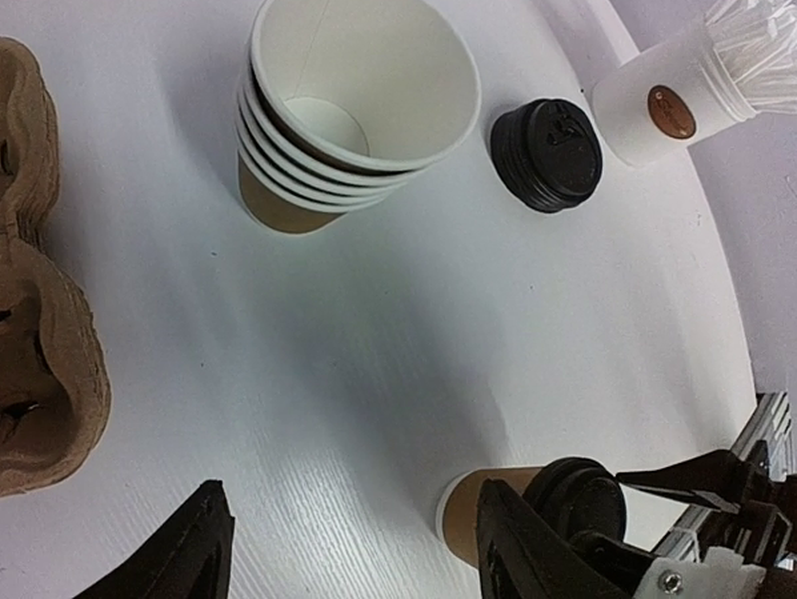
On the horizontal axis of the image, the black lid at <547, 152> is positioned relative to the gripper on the right.
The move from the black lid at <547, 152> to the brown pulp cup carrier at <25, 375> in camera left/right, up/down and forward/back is 302 mm to the left, 139 mm down and 136 mm back.
